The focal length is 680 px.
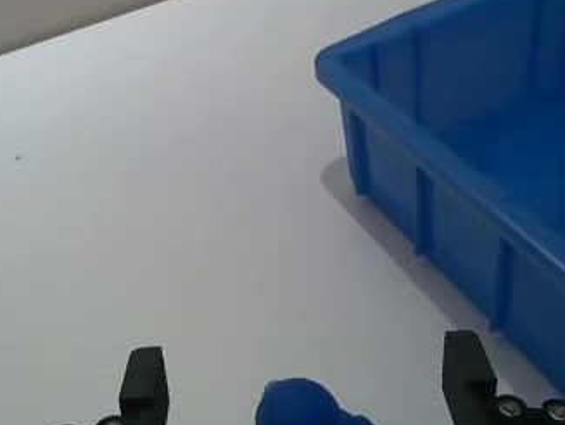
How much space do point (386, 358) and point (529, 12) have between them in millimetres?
182

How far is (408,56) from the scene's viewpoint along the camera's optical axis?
29.8 centimetres

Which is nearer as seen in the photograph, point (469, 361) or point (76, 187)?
point (469, 361)

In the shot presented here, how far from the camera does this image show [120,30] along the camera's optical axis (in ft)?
1.574

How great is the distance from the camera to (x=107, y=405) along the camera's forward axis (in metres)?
0.253

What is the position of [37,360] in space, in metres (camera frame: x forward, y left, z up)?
(0.271, 0.096, -0.057)

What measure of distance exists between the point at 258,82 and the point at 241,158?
0.073 meters

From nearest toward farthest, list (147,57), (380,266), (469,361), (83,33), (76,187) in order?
(469,361) < (380,266) < (76,187) < (147,57) < (83,33)

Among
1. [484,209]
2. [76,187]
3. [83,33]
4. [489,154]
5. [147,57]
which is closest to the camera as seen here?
[484,209]

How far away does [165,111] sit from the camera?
392 mm

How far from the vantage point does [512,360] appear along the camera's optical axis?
0.816 feet

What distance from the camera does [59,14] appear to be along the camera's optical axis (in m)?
0.493

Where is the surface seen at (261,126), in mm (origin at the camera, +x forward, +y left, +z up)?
(370, 11, 47)

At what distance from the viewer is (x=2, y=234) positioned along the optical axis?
1.081ft

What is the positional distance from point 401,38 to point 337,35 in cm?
14.4

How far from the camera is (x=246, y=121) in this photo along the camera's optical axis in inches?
14.75

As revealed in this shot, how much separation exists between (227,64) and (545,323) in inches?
10.39

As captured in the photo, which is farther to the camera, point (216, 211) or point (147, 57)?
point (147, 57)

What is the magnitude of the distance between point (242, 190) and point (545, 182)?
138 mm

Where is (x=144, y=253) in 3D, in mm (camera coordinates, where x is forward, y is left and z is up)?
(309, 62, -18)

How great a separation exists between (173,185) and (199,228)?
0.036 meters

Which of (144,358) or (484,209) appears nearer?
(144,358)

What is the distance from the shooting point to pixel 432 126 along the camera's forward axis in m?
0.328
